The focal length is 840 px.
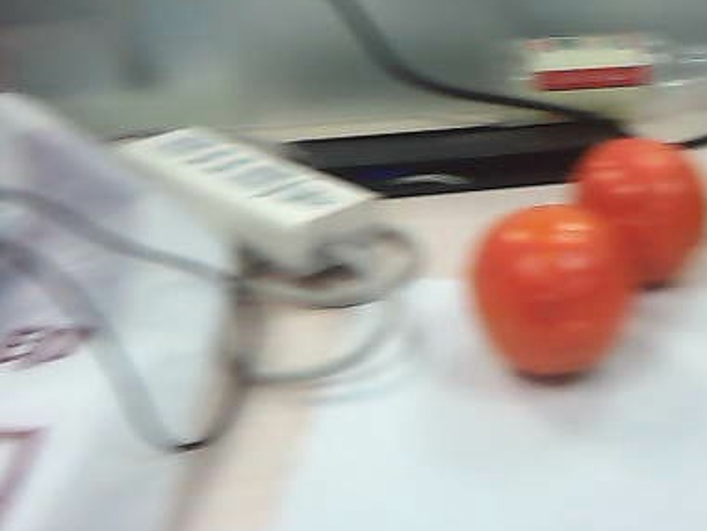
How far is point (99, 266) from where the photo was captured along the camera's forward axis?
424 millimetres

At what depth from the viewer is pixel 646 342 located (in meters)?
0.391

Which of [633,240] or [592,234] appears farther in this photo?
[633,240]

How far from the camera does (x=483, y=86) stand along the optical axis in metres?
0.673

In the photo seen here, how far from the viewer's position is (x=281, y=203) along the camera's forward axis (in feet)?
1.515

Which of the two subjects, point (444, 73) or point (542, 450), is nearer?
point (542, 450)

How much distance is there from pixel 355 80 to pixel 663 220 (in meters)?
0.334

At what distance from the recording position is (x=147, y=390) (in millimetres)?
356

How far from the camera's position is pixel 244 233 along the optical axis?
47.4 cm

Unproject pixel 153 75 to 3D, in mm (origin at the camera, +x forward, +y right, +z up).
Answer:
(662, -150, 144)

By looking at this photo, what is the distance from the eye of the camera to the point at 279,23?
2.105 feet

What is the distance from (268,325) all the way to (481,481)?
0.506 ft

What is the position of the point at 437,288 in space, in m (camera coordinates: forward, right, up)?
(0.452, 0.045, -0.013)

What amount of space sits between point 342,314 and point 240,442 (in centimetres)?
10.0

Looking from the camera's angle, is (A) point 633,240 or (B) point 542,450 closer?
(B) point 542,450

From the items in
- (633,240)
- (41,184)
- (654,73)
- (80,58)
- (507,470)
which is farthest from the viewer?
(80,58)

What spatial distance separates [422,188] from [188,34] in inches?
8.71

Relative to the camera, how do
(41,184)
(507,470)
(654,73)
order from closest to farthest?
(507,470), (41,184), (654,73)

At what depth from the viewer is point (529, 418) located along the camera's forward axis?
1.163 ft

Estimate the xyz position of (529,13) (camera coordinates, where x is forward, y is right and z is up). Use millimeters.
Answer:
(644, 137, 196)

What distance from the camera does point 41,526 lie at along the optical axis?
301 mm

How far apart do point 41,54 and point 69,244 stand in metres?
0.269

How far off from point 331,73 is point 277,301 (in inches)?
10.54
